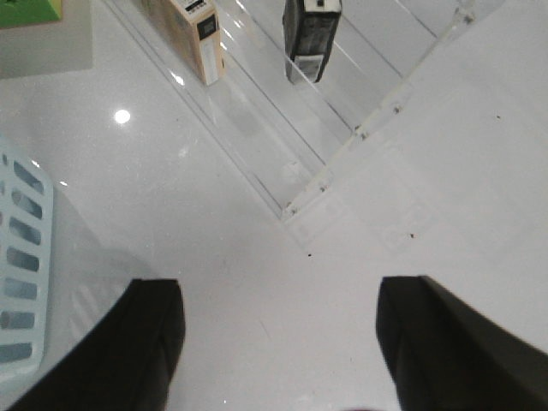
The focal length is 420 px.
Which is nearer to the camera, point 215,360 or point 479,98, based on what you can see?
point 215,360

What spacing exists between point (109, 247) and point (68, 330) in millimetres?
67

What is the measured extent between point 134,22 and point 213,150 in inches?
5.98

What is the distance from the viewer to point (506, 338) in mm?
80

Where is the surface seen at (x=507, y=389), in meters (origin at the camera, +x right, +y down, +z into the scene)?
(0.039, 0.032, 0.070)

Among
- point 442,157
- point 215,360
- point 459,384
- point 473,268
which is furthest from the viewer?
point 442,157

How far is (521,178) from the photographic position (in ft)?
1.23

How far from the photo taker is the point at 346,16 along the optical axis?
1.380ft

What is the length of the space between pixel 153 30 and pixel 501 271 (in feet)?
1.23

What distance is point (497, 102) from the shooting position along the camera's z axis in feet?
1.30

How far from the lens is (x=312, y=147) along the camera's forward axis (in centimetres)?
37.7

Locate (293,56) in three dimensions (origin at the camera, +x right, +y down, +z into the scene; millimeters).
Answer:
(14, -92, 279)

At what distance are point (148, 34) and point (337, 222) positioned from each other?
0.25 metres

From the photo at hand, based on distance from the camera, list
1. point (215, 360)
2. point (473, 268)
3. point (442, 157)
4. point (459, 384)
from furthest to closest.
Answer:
point (442, 157) > point (473, 268) > point (215, 360) > point (459, 384)

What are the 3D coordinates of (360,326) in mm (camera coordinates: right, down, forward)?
(70, 103, 334)

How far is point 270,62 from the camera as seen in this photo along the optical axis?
401 mm

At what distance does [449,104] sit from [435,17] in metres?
0.10

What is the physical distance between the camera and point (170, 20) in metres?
0.34

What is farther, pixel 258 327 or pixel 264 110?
pixel 264 110

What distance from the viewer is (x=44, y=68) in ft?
1.28

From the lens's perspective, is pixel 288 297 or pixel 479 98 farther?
pixel 479 98

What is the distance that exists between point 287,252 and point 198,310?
0.278ft

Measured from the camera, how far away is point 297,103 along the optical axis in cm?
39.0
